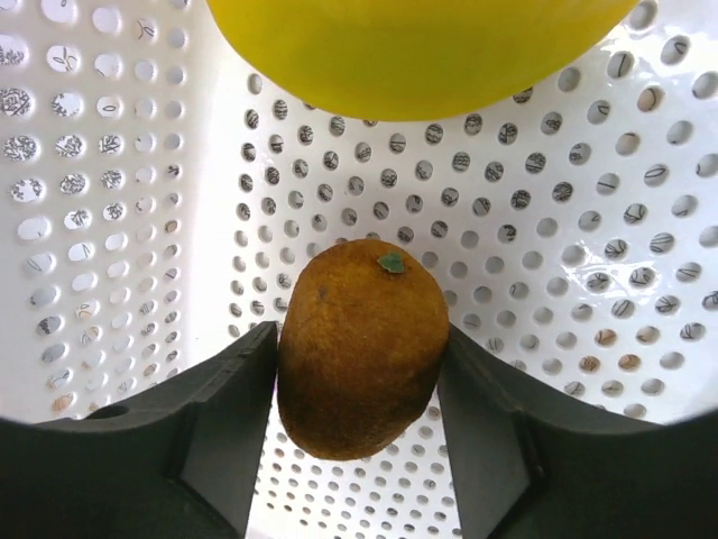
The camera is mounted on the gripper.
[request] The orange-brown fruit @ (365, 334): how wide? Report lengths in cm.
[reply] Probably around 4.4 centimetres.
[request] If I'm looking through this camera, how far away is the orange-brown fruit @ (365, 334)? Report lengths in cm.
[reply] Estimated at 11.1 centimetres.
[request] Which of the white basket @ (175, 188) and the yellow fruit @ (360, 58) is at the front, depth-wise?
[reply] The yellow fruit, it seems.
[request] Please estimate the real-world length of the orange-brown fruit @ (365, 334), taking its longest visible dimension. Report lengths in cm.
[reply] It's about 6.3 centimetres long.
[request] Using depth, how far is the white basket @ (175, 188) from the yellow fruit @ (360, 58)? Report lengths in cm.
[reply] I get 9.5 centimetres.
